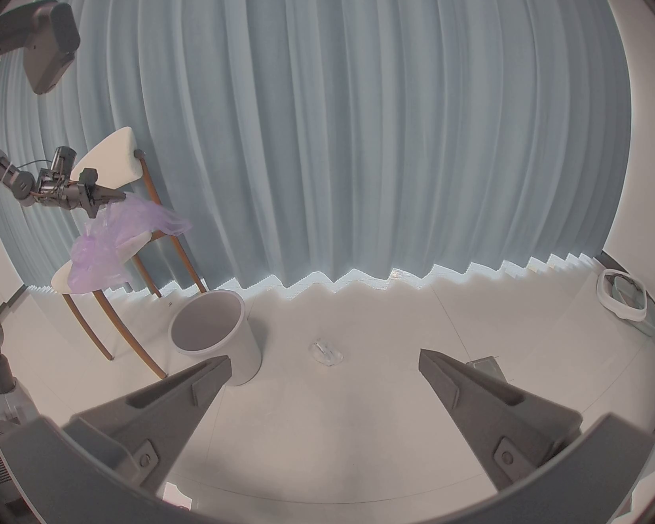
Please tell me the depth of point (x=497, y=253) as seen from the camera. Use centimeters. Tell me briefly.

Along the camera's viewing axis, point (x=497, y=253) is 83.0 centimeters out.

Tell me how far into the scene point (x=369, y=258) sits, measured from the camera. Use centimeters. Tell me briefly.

Relative to the camera, point (x=369, y=258) sits at a depth of 88.3 centimeters.

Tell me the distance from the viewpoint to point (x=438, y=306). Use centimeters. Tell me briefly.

Point (x=438, y=306) is at a depth of 77.9 centimeters.

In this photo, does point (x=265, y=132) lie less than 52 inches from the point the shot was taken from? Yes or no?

yes

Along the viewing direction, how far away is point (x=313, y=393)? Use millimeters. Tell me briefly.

In this image, the depth of point (x=313, y=393) is roughly 545 millimeters.

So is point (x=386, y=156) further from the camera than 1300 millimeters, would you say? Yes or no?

no

